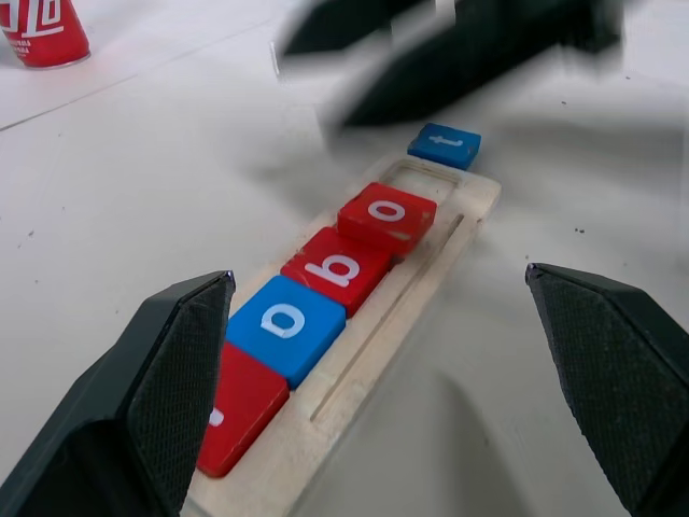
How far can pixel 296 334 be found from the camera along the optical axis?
0.138 m

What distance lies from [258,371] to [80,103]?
267 millimetres

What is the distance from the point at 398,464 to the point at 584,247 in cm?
12.0

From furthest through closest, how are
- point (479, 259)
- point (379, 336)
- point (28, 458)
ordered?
point (479, 259), point (379, 336), point (28, 458)

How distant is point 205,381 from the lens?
0.272 feet

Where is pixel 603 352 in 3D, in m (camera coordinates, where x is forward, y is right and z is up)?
(0.075, 0.046, -0.017)

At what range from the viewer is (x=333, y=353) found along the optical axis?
0.455ft

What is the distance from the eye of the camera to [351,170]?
0.728 feet

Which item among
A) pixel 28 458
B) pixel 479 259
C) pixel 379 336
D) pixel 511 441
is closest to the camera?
pixel 28 458

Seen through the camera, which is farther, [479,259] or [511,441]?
[479,259]

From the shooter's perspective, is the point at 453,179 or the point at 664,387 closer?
the point at 664,387

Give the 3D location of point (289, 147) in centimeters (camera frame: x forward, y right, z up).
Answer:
(23.9, -3.1, 6.3)

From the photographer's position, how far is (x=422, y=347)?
0.471ft

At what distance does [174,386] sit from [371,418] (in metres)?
0.072

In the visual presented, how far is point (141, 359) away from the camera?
0.064 meters

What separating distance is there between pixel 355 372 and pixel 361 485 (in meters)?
0.033

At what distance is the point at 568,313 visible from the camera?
86 millimetres

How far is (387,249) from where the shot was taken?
0.542 feet

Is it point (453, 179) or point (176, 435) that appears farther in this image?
point (453, 179)

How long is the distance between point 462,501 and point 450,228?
10.6 cm

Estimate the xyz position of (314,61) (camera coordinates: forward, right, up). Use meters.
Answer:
(0.177, -0.013, 0.083)

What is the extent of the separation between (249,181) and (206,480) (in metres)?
0.144

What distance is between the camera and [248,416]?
0.120m
